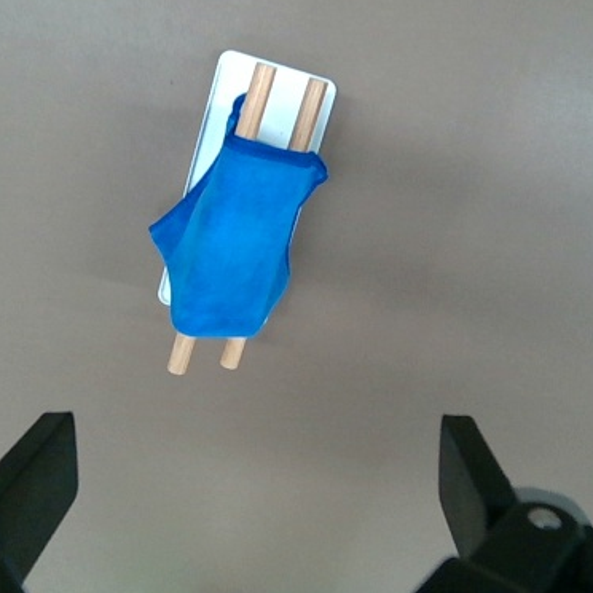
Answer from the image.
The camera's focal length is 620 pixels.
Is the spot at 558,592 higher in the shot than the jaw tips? No.
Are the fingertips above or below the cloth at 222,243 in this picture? The fingertips appear below the cloth at 222,243 in the picture.
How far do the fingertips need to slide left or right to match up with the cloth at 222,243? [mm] Around 43 mm left.
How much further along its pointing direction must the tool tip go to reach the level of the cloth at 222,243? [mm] 281 mm in the pointing direction.
